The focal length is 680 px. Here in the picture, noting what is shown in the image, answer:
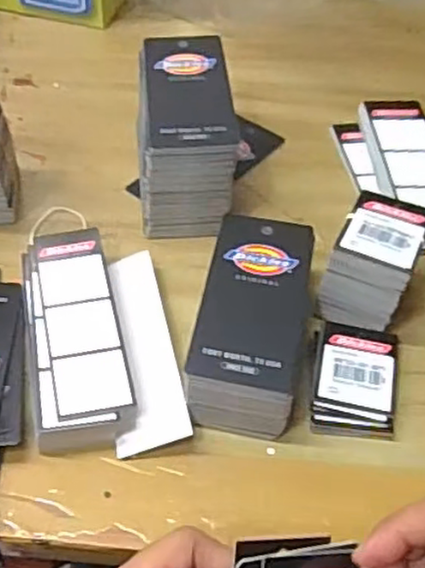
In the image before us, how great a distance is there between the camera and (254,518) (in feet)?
1.014

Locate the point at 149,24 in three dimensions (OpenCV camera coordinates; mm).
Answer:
(-53, -210, 568)

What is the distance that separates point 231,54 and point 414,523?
417 millimetres

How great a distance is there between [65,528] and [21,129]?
294 millimetres

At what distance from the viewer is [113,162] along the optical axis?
0.453m

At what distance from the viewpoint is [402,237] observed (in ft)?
1.157

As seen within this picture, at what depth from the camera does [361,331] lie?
0.369m

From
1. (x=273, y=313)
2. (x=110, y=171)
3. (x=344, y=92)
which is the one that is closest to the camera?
(x=273, y=313)

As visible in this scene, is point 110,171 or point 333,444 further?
point 110,171

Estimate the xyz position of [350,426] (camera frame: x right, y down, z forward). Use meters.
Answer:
(0.067, 0.070, 0.340)

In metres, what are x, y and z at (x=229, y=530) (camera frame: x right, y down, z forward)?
(0.008, 0.113, 0.304)

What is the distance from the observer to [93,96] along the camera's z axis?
50.0 centimetres

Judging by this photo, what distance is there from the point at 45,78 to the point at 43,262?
0.213 meters

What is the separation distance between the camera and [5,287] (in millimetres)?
376

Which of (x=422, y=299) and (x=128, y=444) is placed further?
(x=422, y=299)

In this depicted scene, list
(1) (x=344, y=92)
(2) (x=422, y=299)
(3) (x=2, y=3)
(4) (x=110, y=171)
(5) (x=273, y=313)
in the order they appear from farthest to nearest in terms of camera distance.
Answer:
(3) (x=2, y=3), (1) (x=344, y=92), (4) (x=110, y=171), (2) (x=422, y=299), (5) (x=273, y=313)

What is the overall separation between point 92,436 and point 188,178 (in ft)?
0.516

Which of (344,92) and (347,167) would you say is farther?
(344,92)

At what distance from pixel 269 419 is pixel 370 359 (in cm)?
7.1

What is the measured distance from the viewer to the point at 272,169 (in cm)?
46.4

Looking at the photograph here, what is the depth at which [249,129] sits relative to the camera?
0.485m

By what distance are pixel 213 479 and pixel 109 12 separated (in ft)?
1.316

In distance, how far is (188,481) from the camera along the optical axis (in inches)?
12.44
